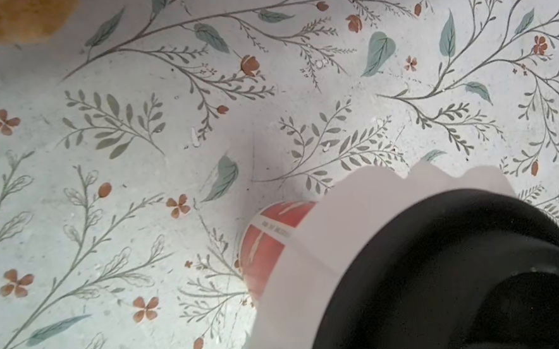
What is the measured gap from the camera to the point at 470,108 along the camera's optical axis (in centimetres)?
28.3

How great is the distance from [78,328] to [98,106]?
0.354 feet

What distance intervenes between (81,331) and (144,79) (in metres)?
0.127

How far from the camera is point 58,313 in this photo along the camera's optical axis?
0.238 meters

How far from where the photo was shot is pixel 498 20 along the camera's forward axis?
0.939 ft

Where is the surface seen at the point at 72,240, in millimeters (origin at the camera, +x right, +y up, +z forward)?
(-104, -31, 238)

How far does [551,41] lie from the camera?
29.7cm

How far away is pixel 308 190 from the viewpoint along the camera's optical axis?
0.262 m

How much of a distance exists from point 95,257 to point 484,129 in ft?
0.835

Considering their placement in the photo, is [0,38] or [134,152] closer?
[0,38]

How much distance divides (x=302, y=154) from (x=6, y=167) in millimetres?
150

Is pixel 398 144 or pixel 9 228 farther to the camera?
pixel 398 144

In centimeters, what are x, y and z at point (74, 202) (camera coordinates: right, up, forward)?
(-10.3, -1.3, 23.7)

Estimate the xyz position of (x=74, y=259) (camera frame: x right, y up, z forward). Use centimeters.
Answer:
(-10.3, -4.0, 23.8)

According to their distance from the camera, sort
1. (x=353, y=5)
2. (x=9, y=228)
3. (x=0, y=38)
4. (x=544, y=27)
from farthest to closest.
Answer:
(x=544, y=27), (x=353, y=5), (x=9, y=228), (x=0, y=38)

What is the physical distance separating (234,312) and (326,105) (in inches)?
5.01

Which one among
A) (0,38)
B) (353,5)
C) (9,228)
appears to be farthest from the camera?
(353,5)

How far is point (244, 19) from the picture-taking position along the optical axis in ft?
0.820

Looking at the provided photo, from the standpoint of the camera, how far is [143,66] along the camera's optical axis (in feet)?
0.790

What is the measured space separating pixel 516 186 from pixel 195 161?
0.225 m

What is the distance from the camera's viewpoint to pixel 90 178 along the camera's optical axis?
0.781 feet

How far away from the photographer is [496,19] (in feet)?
0.936

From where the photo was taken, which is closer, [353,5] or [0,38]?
[0,38]
